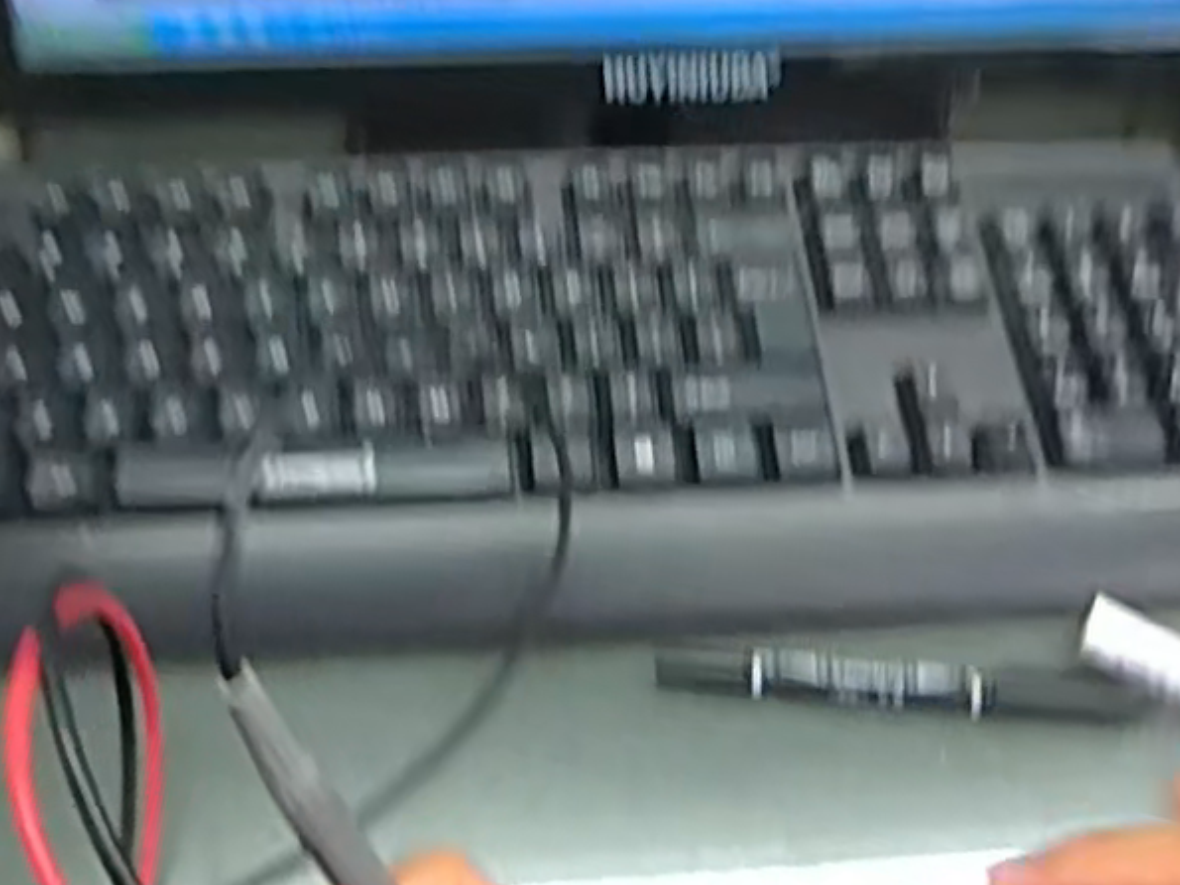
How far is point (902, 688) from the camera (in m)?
0.351
